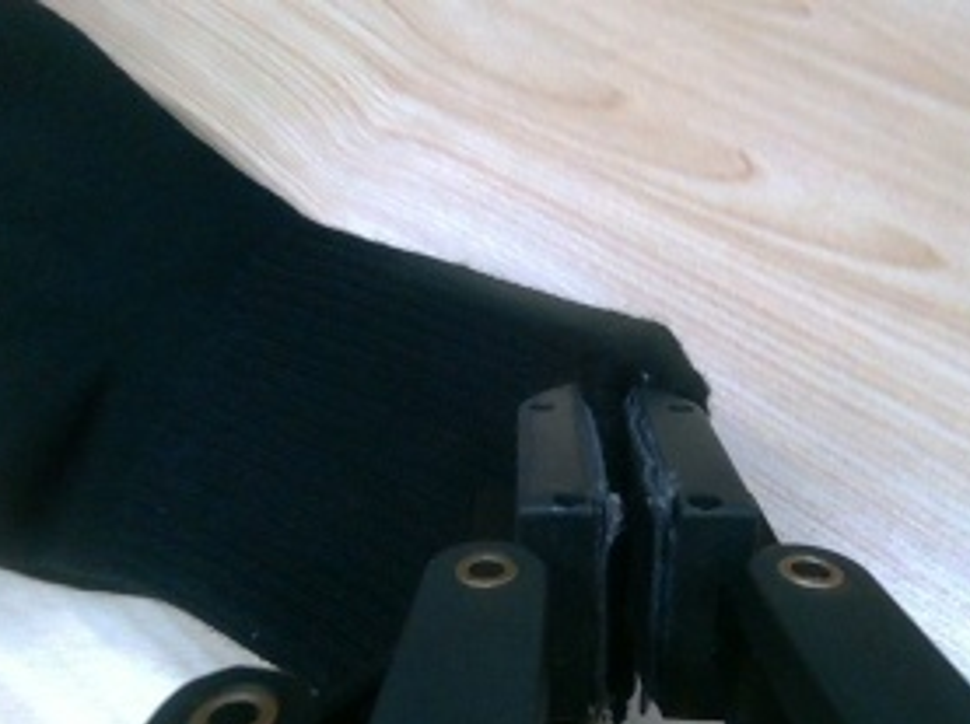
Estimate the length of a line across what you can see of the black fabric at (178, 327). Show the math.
Actual size ≈ 10.5 cm
Endpoints: (49, 578), (253, 183)
Size in the image = √((253 - 49)² + (578 - 183)²) = 445 px
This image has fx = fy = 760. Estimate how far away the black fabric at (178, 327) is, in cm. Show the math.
Distance = focal length × actual size / size in the image = 760 × 10.5 / 445 = 17.9 cm
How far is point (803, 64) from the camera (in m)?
0.212
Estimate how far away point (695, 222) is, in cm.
18.9
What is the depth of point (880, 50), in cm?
21.4
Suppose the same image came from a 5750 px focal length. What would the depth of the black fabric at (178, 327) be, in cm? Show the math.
Distance = focal length × actual size / size in the image = 5750 × 10.5 / 445 = 135.7 cm
